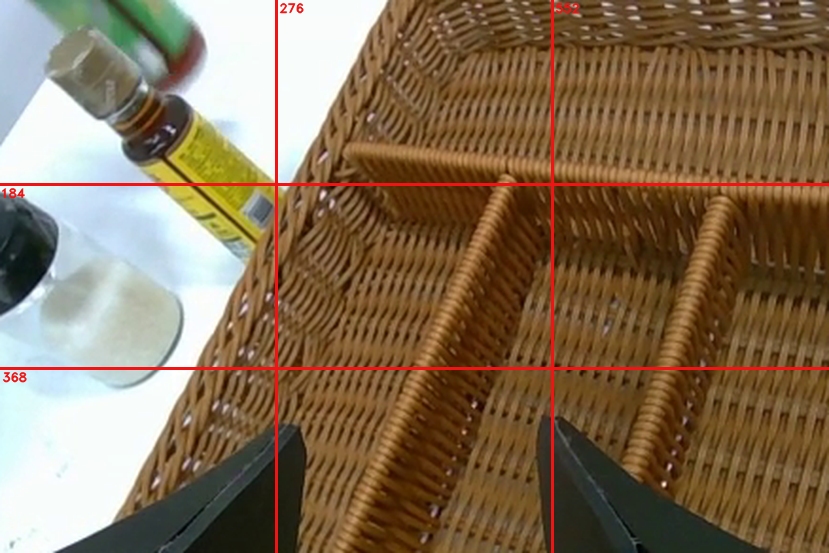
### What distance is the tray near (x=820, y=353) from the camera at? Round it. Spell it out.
twenty-seven centimetres

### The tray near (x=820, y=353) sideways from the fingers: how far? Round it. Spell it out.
right: fourteen centimetres

